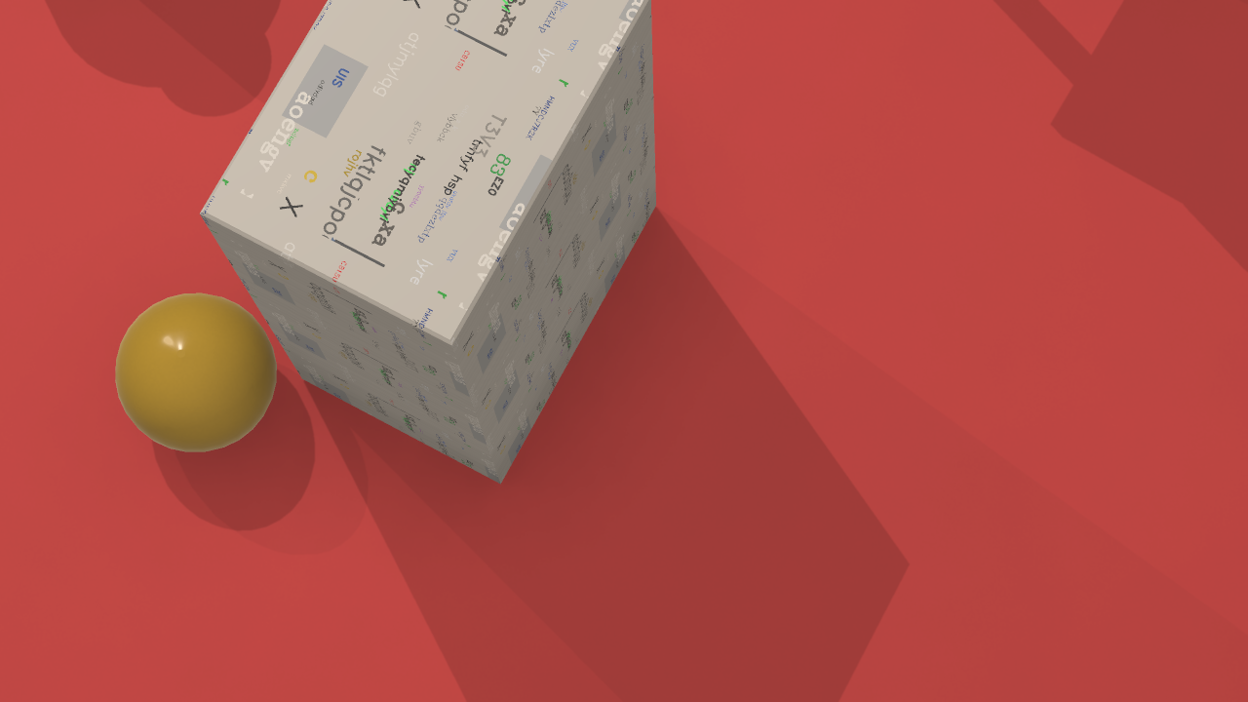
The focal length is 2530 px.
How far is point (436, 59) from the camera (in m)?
0.556
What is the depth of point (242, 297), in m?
0.708
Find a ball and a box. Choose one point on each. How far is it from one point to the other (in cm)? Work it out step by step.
Ball: at (195, 372), depth: about 65.9 cm
Box: at (446, 205), depth: about 54.8 cm
Gap across the image: about 8.2 cm
Depth gap = 65.9 - 54.8 = 11.1 cm
Total distance = sqrt(gap across the image^2 + depth gap^2) = sqrt(8.2^2 + 11.1^2) = 13.8 cm
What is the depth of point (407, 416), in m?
0.667
